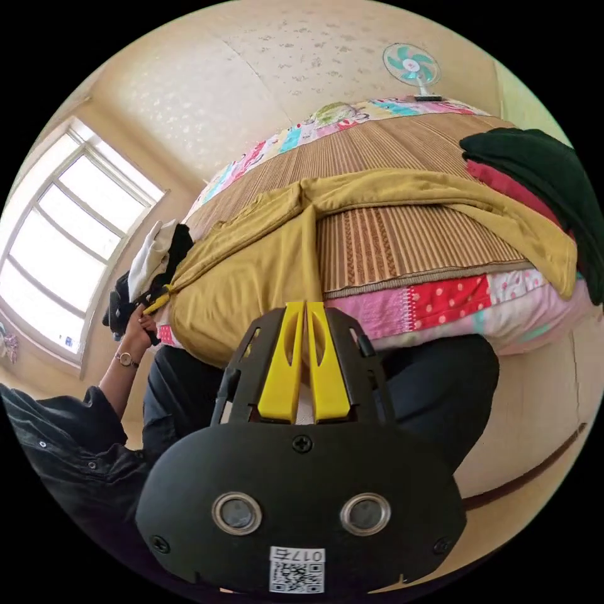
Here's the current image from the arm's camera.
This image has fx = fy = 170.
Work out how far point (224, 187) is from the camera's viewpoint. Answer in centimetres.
95.9
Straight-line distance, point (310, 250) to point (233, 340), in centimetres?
22.4
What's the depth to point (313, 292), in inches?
10.2
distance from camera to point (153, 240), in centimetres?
54.8
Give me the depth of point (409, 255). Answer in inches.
8.9
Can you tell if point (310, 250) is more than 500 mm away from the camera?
No
